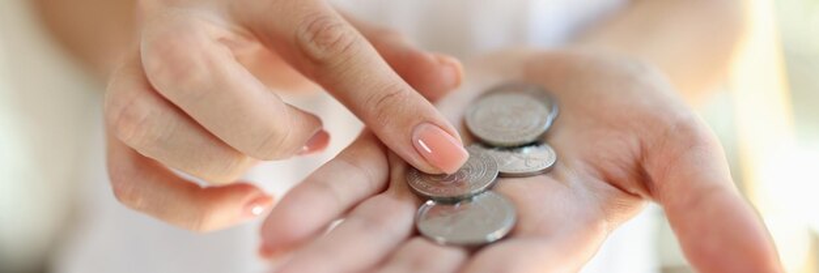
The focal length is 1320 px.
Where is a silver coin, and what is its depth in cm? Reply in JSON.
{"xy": [467, 220], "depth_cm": 33.3}
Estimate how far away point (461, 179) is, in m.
0.35
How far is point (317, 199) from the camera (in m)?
0.32
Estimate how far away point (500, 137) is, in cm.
38.1
